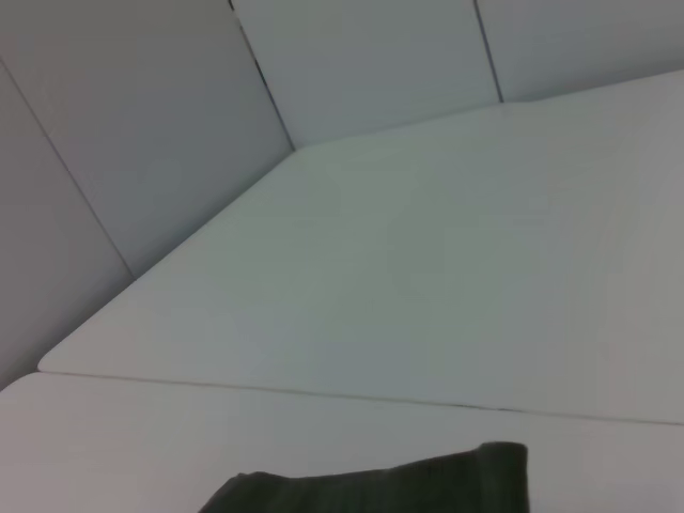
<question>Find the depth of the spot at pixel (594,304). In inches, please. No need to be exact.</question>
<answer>18 inches</answer>
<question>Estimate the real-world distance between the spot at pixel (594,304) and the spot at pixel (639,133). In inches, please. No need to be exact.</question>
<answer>12 inches</answer>
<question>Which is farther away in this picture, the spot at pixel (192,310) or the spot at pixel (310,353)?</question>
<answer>the spot at pixel (192,310)</answer>
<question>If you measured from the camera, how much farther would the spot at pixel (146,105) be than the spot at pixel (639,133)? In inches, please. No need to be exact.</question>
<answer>10 inches</answer>
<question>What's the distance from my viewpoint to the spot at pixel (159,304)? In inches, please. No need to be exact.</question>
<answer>31 inches</answer>
